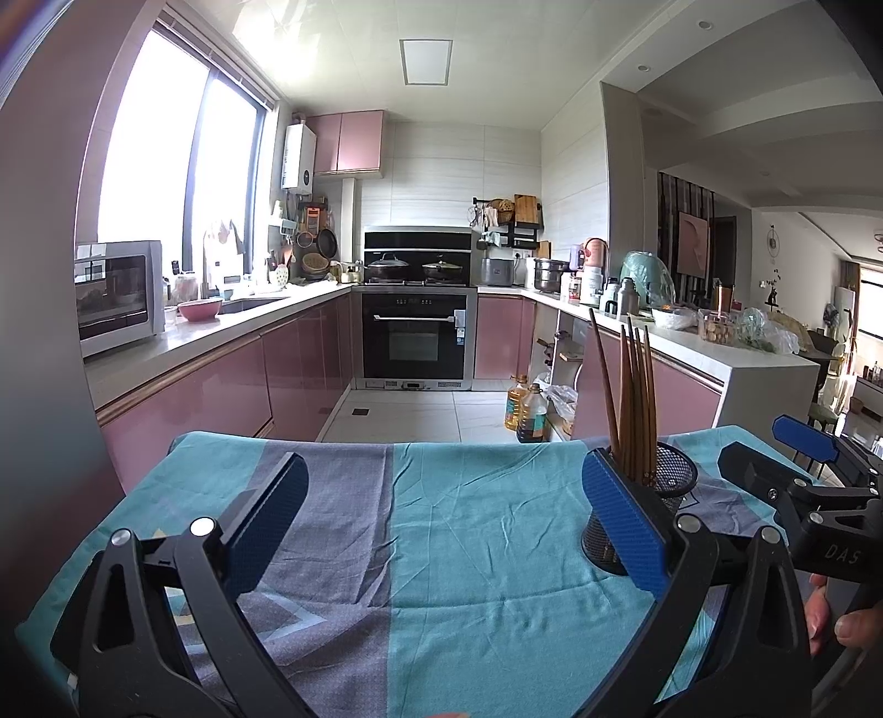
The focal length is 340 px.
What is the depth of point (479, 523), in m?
0.297
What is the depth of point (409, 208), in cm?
264.8
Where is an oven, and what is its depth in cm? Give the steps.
Pixel: (415, 335)
Endpoints: (355, 336), (475, 338)
Size in the image = √((475 − 355)² + (338 − 336)²) = 120 px
True size ≈ 85.4 cm
Depth = focal length × true size ÷ size in the image = 340 × 85.4 ÷ 120 = 242.0 cm
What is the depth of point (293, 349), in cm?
132.2
